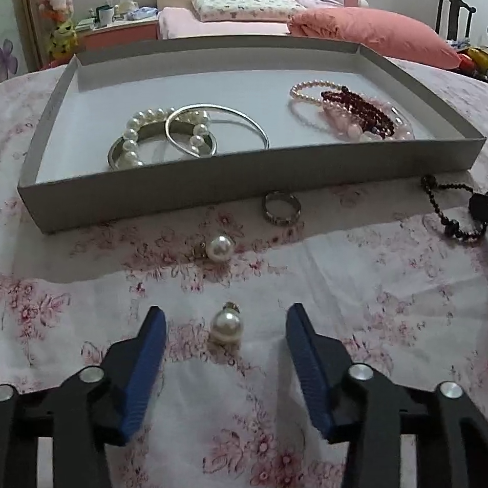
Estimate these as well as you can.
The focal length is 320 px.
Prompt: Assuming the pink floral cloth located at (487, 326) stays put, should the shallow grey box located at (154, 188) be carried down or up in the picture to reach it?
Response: Down.

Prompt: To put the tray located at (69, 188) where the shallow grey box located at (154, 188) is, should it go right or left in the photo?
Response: Right.

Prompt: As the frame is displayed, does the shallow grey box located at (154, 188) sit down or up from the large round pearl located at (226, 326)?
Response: Up.

